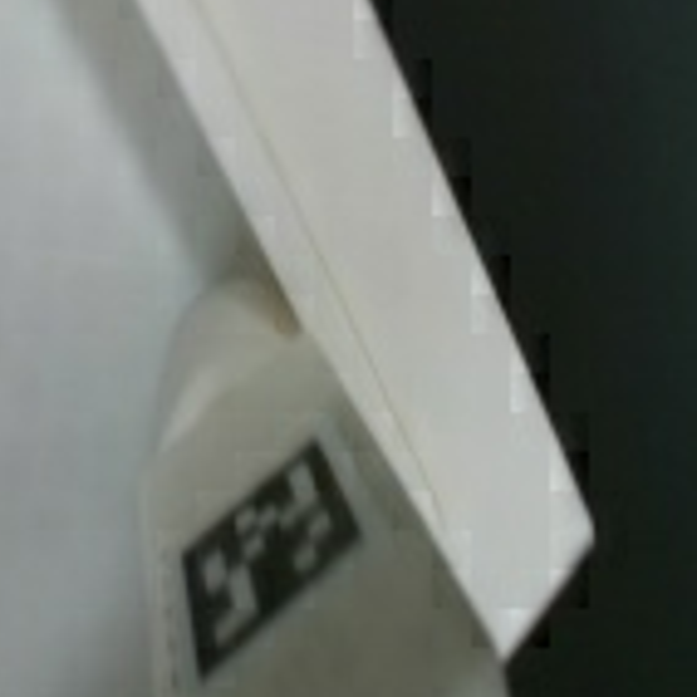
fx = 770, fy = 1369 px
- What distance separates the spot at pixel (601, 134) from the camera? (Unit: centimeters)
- The camera is 16.6 centimeters from the spot at pixel (601, 134).
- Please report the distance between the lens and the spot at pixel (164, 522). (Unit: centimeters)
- Roughly 11.2 centimeters.
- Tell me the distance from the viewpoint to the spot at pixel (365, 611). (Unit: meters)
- 0.079 meters or so.
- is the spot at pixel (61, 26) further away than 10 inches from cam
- No
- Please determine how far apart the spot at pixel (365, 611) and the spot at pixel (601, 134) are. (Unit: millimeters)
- Close to 107 millimeters.
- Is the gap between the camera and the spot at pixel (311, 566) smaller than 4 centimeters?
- No
